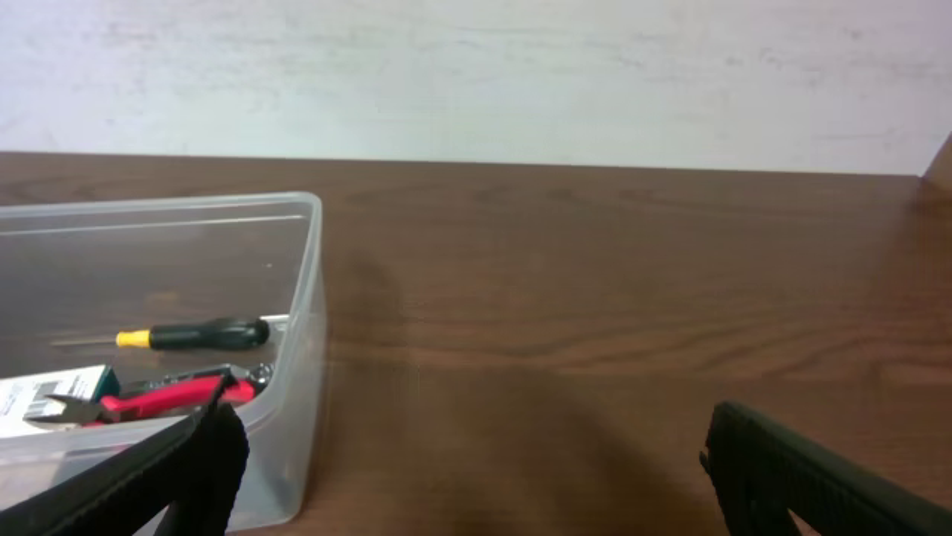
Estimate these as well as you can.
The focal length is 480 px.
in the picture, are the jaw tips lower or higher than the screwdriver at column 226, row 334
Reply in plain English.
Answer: The jaw tips are lower in the picture.
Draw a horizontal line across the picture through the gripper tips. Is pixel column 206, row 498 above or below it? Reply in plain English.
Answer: In the picture, pixel column 206, row 498 is below the gripper tips.
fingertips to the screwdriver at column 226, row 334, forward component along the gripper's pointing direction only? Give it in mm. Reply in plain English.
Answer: Looking down the gripper's axis, the fingertips are behind the screwdriver at column 226, row 334 by 205 mm.
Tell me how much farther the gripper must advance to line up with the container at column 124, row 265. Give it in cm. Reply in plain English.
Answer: The fingertips would draw level with the container at column 124, row 265 after a forward move of 21.9 cm.
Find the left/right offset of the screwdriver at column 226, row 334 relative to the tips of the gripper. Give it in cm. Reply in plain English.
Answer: Relative to the jaws, the side-to-side position of the screwdriver at column 226, row 334 is 16.8 cm to the left.
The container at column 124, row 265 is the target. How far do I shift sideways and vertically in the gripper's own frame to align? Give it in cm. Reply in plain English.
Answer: The in-plane displacement from the gripper axis to the container at column 124, row 265 amounts to 23.5 cm to the left and 6.2 cm down.
